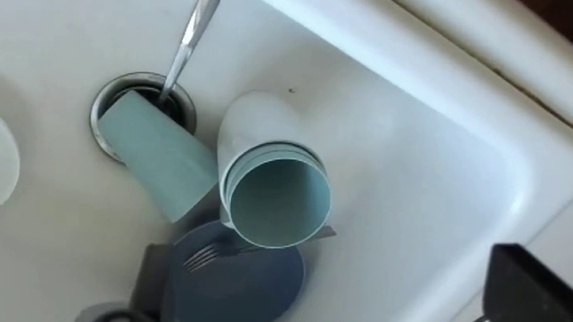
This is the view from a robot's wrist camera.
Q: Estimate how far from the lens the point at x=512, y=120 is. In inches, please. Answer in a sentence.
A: The camera's distance to the point at x=512, y=120 comes out to 18.4 inches.
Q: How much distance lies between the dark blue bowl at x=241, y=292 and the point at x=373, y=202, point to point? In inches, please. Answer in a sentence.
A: From the dark blue bowl at x=241, y=292 to the point at x=373, y=202 it is 7.8 inches.
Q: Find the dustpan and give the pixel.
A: I can't tell, because I don't see any dustpan.
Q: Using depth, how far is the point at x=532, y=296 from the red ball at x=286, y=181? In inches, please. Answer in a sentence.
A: The camera can't see the red ball from here.
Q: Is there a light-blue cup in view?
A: Yes.
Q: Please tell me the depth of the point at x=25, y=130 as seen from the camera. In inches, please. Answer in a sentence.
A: The point at x=25, y=130 sits 23.3 inches from the camera.
